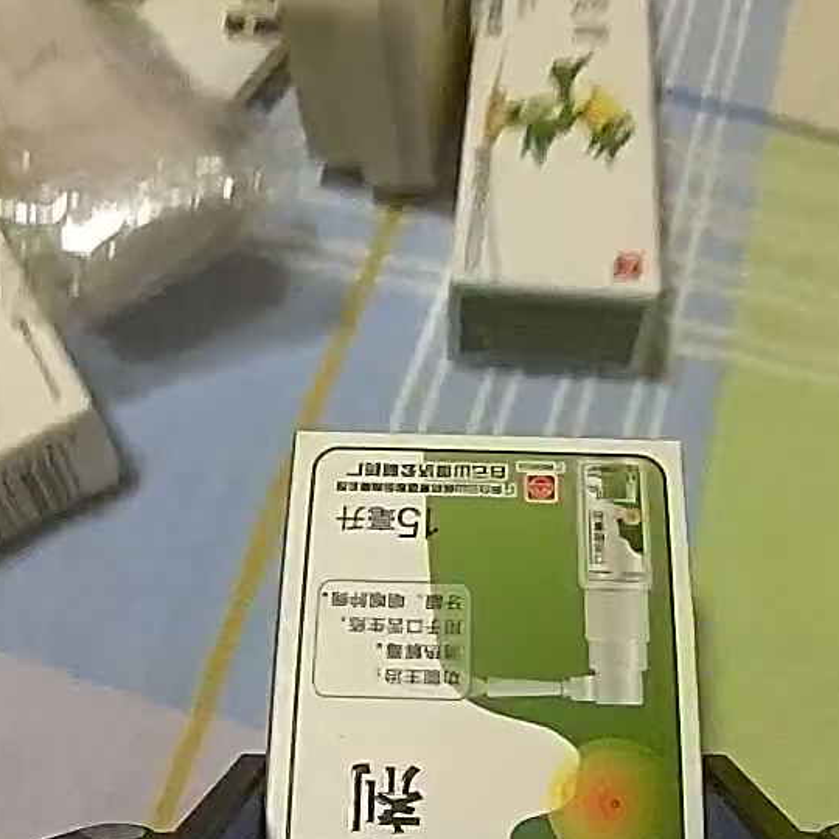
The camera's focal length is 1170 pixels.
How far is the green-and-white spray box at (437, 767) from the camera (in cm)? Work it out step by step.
Real size ≈ 4.9 cm
Edges: (271, 767), (698, 767)
Apparent size = 698 − 271 = 427 px
Depth = focal length × real size / apparent size = 1170 × 4.9 / 427 = 13.4 cm
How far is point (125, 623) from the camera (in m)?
0.197
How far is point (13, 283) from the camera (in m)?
0.201
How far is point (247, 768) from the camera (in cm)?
13.3
